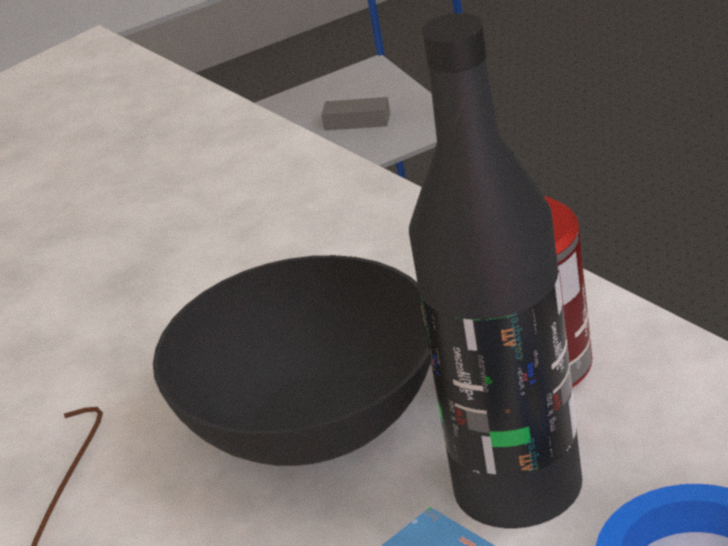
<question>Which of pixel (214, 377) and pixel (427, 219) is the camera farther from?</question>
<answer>pixel (214, 377)</answer>
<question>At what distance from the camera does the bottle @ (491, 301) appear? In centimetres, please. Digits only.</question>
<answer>90.3</answer>
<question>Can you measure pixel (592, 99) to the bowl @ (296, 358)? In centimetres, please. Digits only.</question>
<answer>209.2</answer>
